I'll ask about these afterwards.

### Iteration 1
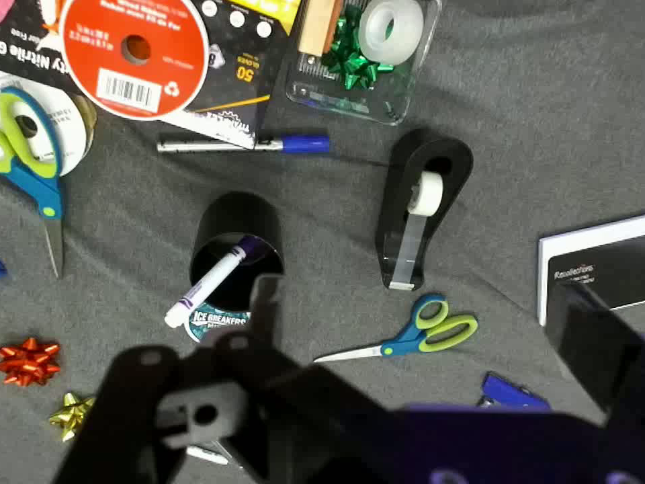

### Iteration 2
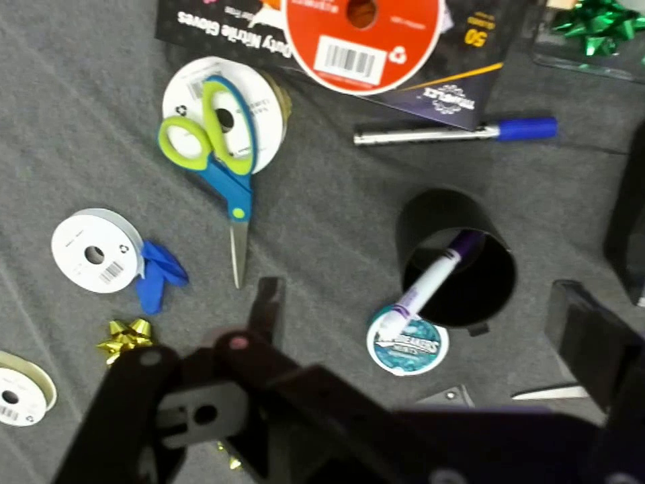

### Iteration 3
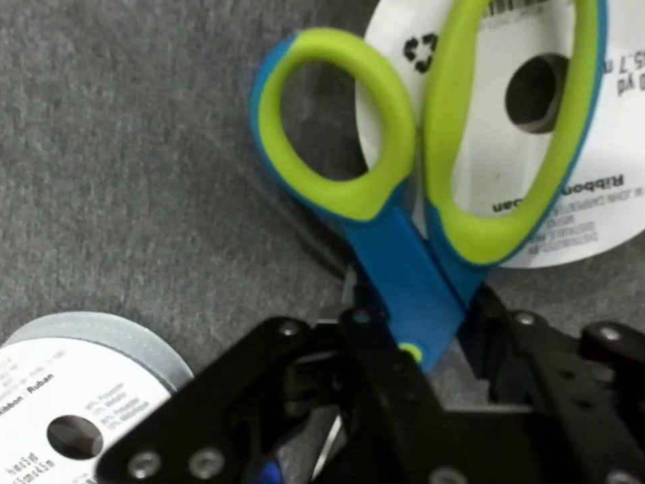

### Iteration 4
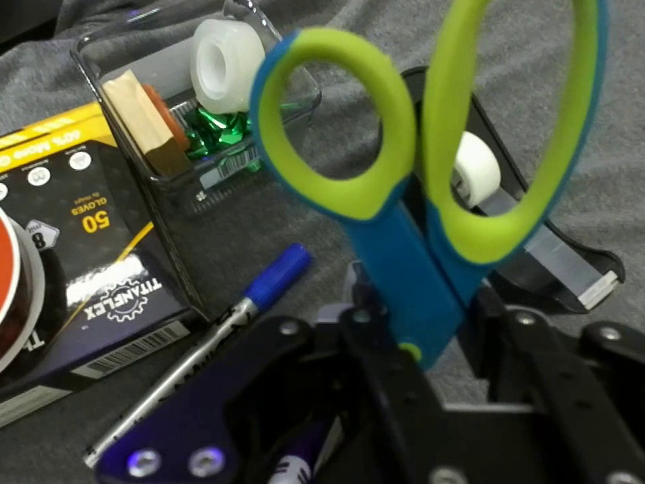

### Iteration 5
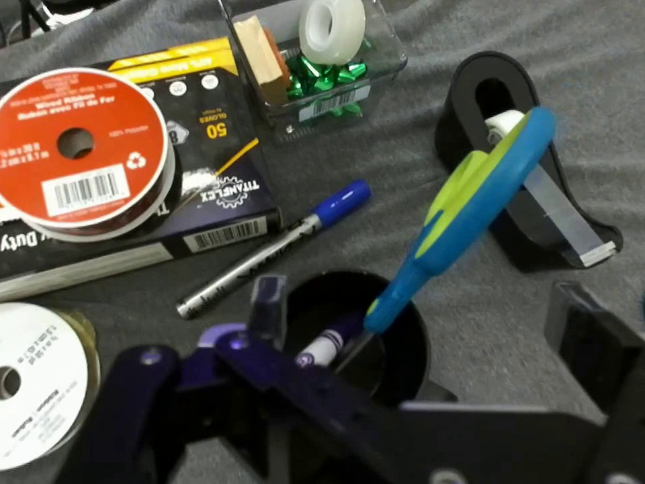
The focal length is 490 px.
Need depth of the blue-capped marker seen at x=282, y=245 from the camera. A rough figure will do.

347 mm

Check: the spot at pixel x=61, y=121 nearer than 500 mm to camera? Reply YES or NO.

YES

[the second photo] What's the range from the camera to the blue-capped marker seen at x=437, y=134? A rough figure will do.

404 mm

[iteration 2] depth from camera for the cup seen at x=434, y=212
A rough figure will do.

385 mm

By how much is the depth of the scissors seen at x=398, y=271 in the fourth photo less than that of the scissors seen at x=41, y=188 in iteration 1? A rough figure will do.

320 mm

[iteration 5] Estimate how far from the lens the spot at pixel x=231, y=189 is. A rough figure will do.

308 mm

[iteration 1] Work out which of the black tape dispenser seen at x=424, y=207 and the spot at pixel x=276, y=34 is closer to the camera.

the spot at pixel x=276, y=34

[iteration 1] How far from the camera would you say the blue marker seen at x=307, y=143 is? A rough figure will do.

474 mm

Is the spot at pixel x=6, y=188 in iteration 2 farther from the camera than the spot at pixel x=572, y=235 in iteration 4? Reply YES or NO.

YES

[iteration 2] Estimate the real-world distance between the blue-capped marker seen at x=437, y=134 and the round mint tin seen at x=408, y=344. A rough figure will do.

206 mm

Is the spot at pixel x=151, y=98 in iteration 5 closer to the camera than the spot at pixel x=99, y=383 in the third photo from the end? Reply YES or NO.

NO

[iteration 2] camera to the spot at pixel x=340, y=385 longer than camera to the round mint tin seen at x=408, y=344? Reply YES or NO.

NO

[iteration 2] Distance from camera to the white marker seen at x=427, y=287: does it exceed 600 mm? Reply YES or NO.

NO

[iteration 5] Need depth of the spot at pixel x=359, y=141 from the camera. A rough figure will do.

389 mm

